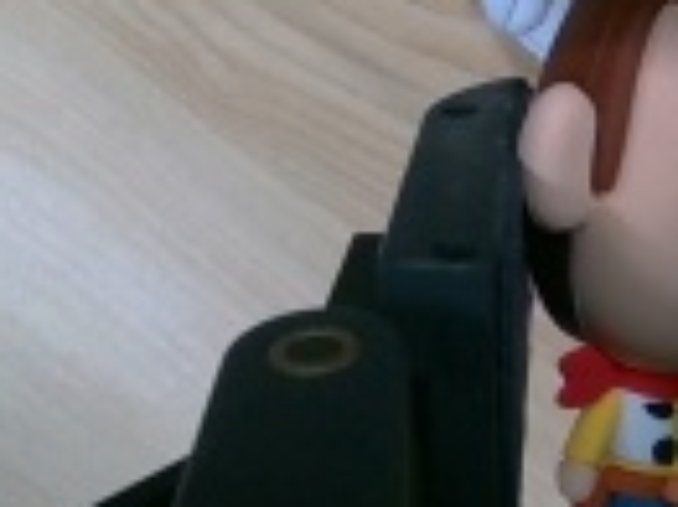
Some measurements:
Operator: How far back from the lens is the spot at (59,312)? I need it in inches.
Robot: About 13.9 inches.
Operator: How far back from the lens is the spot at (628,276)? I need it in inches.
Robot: About 3.5 inches.
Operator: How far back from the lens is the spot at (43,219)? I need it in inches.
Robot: About 13.9 inches.
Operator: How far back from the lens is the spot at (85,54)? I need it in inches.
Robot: About 13.7 inches.
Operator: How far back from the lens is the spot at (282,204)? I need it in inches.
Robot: About 13.4 inches.
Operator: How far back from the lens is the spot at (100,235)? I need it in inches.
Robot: About 13.8 inches.
